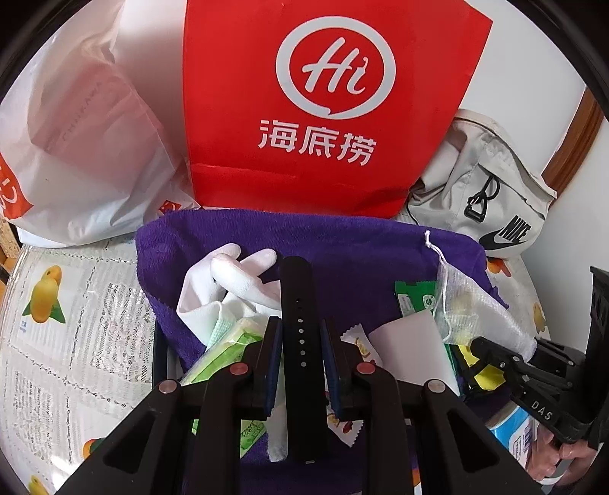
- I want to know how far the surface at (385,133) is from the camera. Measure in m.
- Depth: 0.162 metres.
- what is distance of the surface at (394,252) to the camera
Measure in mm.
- Somewhere near 235 millimetres.
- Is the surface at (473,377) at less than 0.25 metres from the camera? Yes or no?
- yes
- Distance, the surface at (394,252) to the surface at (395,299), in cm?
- Approximately 5.3 centimetres.
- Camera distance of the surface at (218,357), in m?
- It's roughly 0.109 metres from the lens.
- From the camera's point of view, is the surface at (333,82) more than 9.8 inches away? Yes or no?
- no
